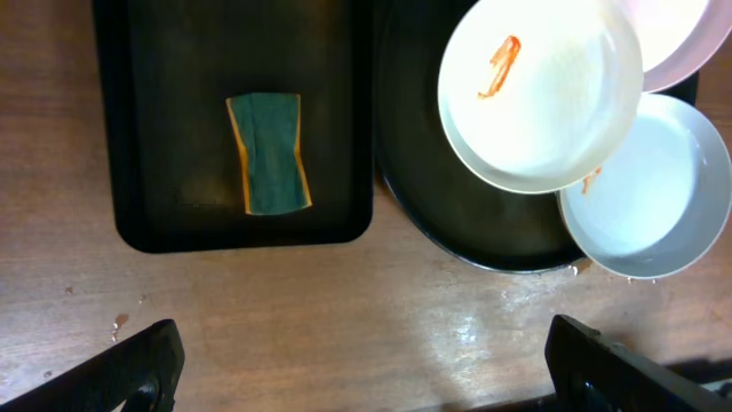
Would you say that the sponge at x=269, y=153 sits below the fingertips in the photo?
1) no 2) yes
1)
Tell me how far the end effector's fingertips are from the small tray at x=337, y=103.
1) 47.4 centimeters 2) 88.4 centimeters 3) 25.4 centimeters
3)
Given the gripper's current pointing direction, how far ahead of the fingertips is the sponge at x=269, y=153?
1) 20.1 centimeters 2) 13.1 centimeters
1)
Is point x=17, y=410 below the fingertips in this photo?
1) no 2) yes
2)
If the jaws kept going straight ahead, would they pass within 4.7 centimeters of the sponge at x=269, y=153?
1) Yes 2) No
2)
